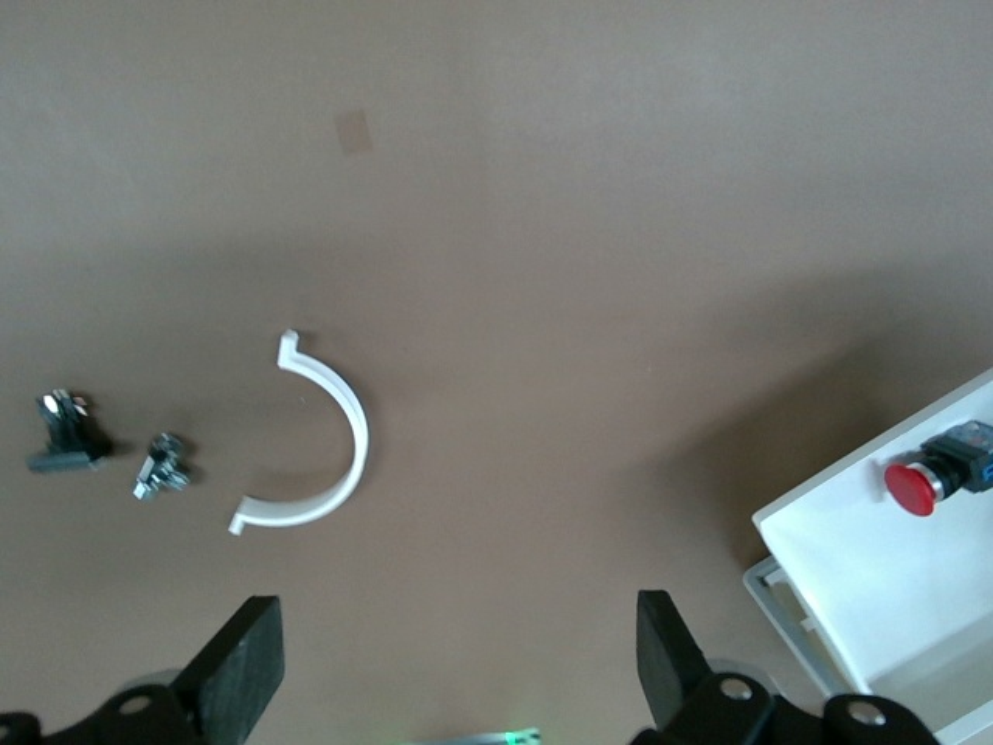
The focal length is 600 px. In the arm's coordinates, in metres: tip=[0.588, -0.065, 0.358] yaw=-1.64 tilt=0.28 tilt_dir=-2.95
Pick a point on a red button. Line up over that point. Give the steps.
Red button: at (937, 474)
Where the gripper would land: (454, 302)
Offset right in the image ≈ 0.323 m
Offset up in the image ≈ -0.096 m
Image right, in the arm's axes = (cos(yaw), sin(yaw)) = (cos(-1.64), sin(-1.64)) = (-0.069, -0.998)
Image up, in the arm's axes = (-sin(yaw), cos(yaw)) = (0.998, -0.069)
Move = offset right * image right + offset up * image up = 0.323 * (-0.069, -0.998) + (-0.096) * (0.998, -0.069) = (-0.118, -0.316) m
New position = tip + move = (0.588, -0.065) + (-0.118, -0.316) = (0.470, -0.381) m
Length of the move = sqrt((-0.118)^2 + (-0.316)^2) = 0.337 m
Already lined up (within 0.02 m)? 0.337 >= 0.02, so no
